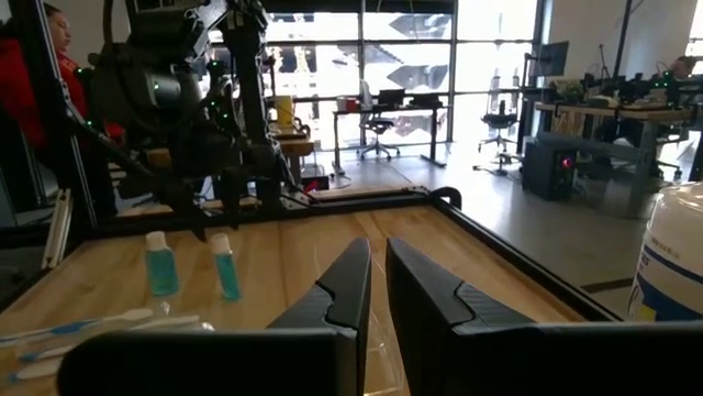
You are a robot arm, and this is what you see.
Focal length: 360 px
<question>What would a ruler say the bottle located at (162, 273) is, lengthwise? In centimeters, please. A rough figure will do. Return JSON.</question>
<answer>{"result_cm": 9}</answer>
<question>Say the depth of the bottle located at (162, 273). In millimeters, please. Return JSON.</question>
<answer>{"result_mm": 494}</answer>
